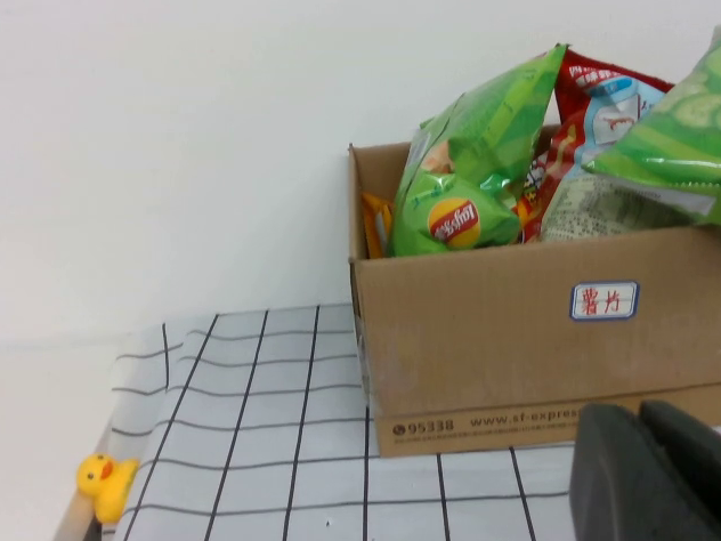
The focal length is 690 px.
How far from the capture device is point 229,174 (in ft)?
1.956

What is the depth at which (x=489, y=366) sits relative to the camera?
42.5 centimetres

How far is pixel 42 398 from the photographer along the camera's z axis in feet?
1.934

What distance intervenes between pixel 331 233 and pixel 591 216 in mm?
262

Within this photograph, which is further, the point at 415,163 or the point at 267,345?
the point at 267,345

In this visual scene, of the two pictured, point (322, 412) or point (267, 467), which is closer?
point (267, 467)

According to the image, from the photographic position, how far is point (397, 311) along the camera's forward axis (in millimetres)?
402

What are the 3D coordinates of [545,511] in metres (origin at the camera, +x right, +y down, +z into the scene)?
(0.111, 0.145, 0.414)

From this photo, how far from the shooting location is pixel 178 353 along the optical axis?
62.3 centimetres

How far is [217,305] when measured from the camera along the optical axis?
657 mm

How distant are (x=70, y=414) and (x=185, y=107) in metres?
0.269

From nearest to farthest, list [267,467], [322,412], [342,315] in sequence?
1. [267,467]
2. [322,412]
3. [342,315]

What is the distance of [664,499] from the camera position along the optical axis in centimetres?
8.2

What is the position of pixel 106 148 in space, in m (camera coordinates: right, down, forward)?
(-0.213, -0.102, 0.582)

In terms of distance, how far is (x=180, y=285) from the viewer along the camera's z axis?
645mm

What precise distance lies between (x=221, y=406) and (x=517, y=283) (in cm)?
26.4

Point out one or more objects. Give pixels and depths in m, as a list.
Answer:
- chip box [533,339]: 0.415 m

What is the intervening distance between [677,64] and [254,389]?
431mm
